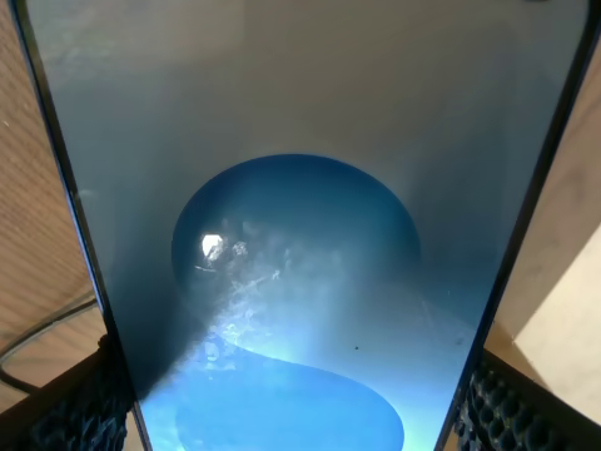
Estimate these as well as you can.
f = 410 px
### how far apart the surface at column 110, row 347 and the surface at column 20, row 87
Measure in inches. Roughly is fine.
Roughly 4 inches.

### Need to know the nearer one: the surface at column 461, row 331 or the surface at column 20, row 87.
the surface at column 461, row 331

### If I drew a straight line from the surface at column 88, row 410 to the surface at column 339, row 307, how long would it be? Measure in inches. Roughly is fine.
That's roughly 2 inches.

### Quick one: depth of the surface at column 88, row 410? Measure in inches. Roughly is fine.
3 inches from the camera.

